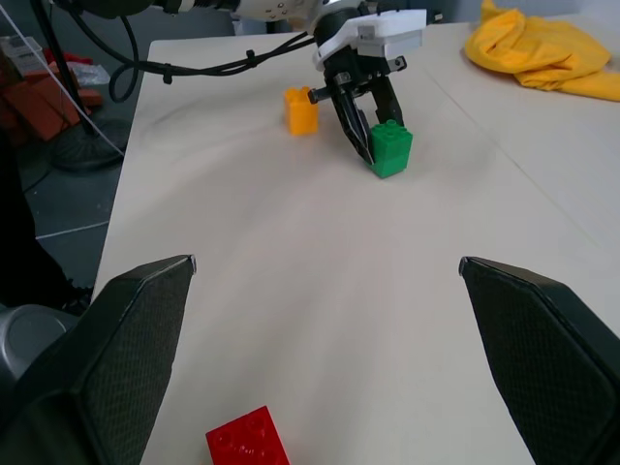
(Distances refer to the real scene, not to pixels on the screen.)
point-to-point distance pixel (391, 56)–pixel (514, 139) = 21.3 cm.
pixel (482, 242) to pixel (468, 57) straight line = 40.6 cm.
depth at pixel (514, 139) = 42.2 cm.
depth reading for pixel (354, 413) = 21.1 cm.
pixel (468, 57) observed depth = 58.7 cm.
